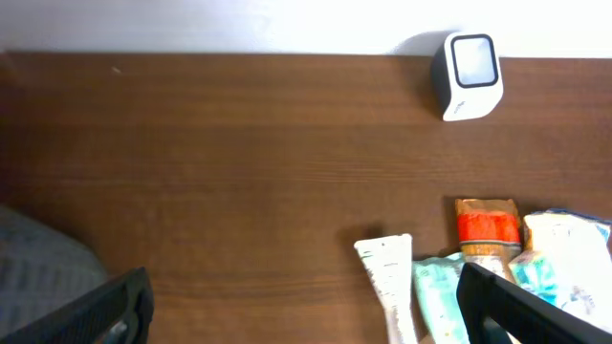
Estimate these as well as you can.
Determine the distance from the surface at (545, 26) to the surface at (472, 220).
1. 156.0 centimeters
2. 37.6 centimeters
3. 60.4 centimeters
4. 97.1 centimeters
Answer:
2.
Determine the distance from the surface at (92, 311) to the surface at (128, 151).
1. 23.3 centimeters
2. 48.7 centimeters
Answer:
2.
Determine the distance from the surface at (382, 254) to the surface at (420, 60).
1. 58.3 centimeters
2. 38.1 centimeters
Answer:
2.
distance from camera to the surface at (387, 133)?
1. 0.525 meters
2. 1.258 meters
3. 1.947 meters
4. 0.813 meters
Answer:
1.
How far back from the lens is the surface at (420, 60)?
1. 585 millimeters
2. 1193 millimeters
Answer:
1.
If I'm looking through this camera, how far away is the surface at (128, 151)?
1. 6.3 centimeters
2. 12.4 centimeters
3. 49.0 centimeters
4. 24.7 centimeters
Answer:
3.
